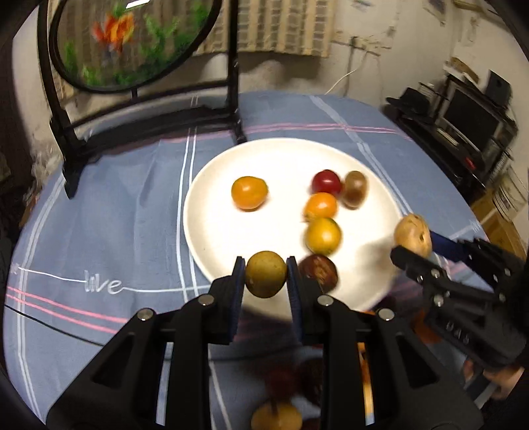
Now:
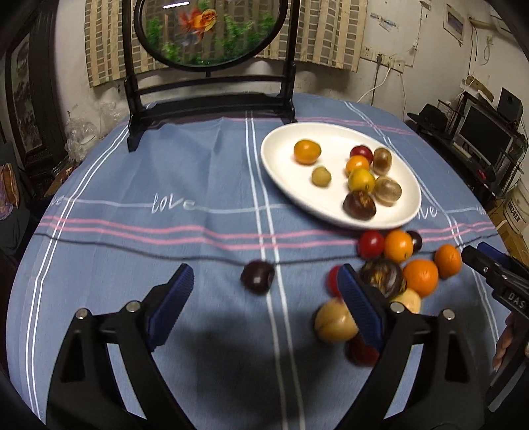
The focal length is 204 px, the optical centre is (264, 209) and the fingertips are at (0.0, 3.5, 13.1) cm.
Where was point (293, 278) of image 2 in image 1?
[229, 375]
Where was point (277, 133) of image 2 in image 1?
[212, 166]
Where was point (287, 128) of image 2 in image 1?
[227, 155]
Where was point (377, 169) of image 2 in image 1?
[348, 202]
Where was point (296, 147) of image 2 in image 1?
[234, 188]
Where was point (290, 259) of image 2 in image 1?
[226, 356]
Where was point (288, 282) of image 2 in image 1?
[224, 380]
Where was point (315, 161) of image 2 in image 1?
[262, 203]
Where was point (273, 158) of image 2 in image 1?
[199, 213]
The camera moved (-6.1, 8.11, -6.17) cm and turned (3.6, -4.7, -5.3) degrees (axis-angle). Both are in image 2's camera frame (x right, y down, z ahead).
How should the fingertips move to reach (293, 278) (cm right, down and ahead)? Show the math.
In image 1: (229, 375)
Lens distortion: too large to triangulate
Depth ≈ 18.5 cm
Right of the camera ≈ 2.8 cm
Down from the camera ≈ 6.6 cm
From the fingertips = (right, down, depth) - fingertips = (2.8, 6.6, 18.5) - (0.0, 3.5, 13.1) = (2.8, 3.1, 5.4) cm
Between the fingers? no
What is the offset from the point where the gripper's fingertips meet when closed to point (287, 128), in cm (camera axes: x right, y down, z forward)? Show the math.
In image 1: (227, 155)
Lens distortion: too large to triangulate
Depth ≈ 32.9 cm
Right of the camera ≈ 4.1 cm
Down from the camera ≈ -14.0 cm
From the fingertips = (right, down, depth) - fingertips = (4.1, -14.0, 32.9) - (0.0, 3.5, 13.1) = (4.1, -17.5, 19.8) cm
Between the fingers? no
